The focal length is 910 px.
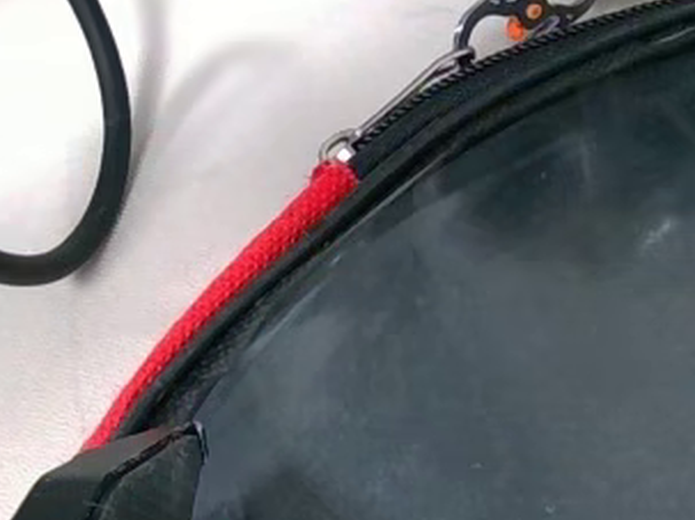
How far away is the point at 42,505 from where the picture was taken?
0.244 feet

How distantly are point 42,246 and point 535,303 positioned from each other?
8.4 centimetres

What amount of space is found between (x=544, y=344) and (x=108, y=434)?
0.06 meters

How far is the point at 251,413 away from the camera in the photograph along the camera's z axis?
11.2 centimetres

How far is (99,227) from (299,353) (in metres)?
0.05

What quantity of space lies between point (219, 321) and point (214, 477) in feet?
0.06

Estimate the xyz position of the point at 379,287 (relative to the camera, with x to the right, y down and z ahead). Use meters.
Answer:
(0.004, 0.004, 0.120)

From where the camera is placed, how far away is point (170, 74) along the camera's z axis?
174 mm

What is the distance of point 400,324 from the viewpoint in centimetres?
11.7

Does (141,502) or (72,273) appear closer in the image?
(141,502)

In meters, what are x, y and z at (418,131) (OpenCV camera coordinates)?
(0.010, -0.017, 0.124)

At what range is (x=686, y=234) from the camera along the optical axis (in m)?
0.12

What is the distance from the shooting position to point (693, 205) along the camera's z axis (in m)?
0.12

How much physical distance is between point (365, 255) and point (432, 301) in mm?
11

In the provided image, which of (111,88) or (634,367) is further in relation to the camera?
(111,88)

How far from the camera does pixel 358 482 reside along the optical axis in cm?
10.7

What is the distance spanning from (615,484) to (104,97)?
0.353 ft

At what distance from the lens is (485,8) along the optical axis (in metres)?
0.16

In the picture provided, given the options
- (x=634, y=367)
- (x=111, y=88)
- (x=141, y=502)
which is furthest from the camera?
(x=111, y=88)

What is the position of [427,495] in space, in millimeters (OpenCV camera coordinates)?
(10, 28, 105)

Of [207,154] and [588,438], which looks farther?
[207,154]

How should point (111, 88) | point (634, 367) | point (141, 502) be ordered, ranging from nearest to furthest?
point (141, 502) < point (634, 367) < point (111, 88)

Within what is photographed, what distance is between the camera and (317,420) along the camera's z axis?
111 mm
